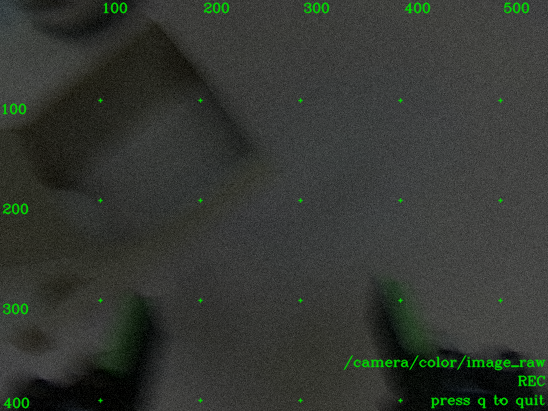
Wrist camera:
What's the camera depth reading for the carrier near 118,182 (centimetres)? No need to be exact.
26 centimeters.

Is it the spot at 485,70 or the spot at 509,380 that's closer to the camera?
The spot at 509,380.

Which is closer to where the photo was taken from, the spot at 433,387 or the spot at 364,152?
The spot at 433,387.

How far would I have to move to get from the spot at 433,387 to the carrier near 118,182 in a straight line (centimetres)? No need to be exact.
24 centimeters.

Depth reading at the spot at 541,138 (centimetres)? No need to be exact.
23 centimeters.

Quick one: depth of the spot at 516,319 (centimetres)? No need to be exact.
22 centimeters.

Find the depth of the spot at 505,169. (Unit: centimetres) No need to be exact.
23 centimeters.

